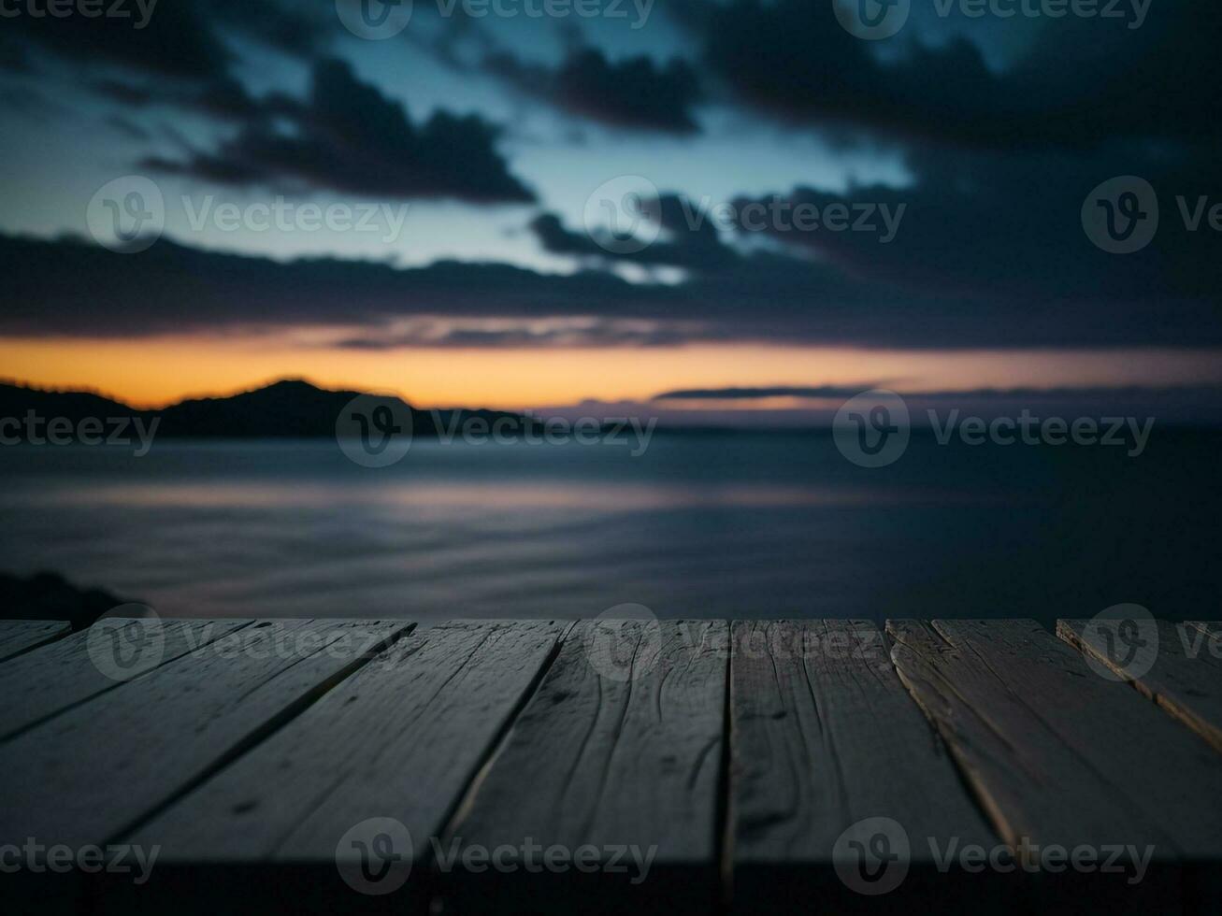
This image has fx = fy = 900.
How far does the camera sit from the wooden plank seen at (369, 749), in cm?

57.7

